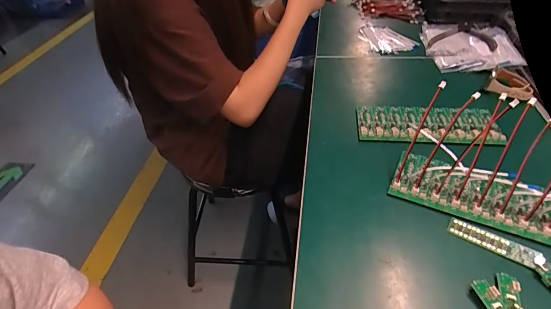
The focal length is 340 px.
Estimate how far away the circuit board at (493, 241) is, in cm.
35.0
